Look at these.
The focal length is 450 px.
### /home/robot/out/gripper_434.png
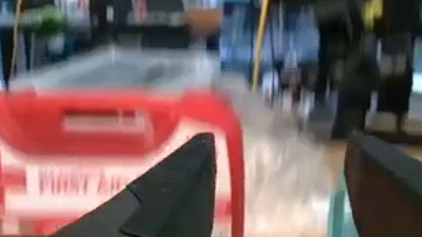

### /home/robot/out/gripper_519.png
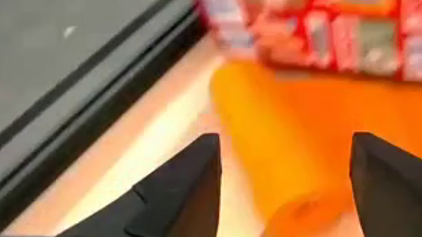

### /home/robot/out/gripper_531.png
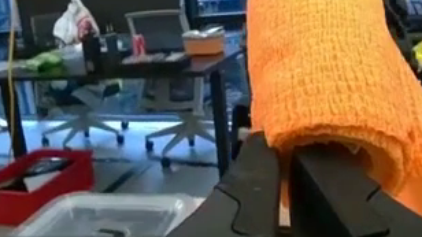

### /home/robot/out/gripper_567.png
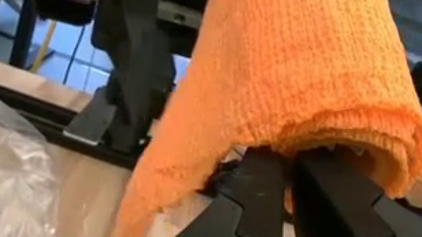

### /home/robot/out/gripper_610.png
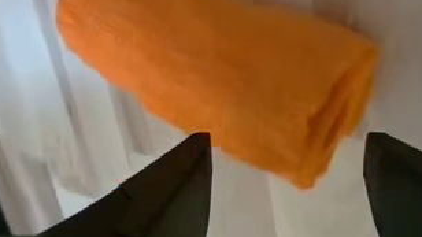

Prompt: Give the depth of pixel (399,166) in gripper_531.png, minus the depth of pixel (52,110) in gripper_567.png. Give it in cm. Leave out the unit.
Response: -59.3

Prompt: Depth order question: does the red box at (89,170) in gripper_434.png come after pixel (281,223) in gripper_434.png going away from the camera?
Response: no

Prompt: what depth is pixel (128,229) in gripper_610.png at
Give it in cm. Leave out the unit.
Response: 6.4

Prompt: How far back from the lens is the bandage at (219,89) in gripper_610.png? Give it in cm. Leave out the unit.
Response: 13.5

